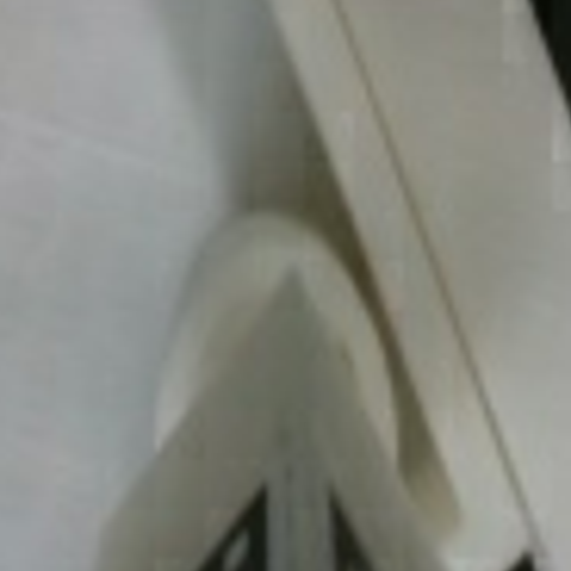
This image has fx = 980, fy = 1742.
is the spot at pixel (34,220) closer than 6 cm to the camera No.
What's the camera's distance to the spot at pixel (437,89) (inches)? 5.1 in.
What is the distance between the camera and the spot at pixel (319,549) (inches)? That's 3.3 in.
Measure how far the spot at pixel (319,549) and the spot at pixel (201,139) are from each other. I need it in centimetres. Roughly 7.8 cm in a straight line.
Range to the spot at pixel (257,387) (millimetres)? The depth is 105 mm.
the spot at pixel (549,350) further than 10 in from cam No.
